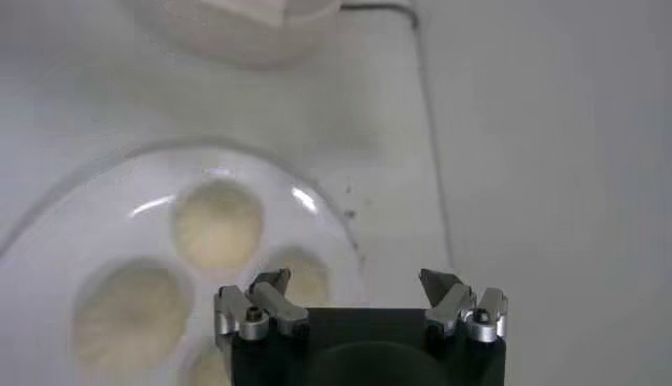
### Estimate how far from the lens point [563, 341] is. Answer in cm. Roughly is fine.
About 34 cm from the camera.

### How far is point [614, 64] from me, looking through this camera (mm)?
It's roughly 318 mm from the lens.

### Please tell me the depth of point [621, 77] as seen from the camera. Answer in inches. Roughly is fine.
Depth: 12 in.

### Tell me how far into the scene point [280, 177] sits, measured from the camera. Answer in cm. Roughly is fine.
37 cm from the camera.

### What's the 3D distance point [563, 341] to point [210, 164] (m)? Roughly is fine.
About 0.39 m.

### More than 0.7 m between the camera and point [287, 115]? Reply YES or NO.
NO

